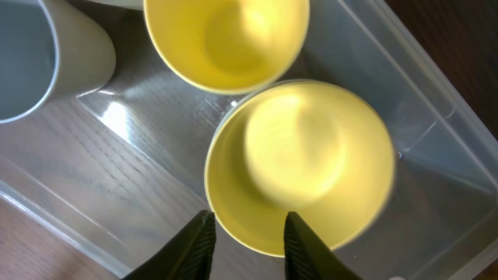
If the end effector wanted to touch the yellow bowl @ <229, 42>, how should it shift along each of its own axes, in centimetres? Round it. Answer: Move the gripper 1 centimeter to the left, 6 centimeters up and 14 centimeters forward.
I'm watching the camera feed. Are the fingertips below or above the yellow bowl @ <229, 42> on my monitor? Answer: In the picture, the fingertips are below the yellow bowl @ <229, 42>.
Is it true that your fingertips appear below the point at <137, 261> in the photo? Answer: No.
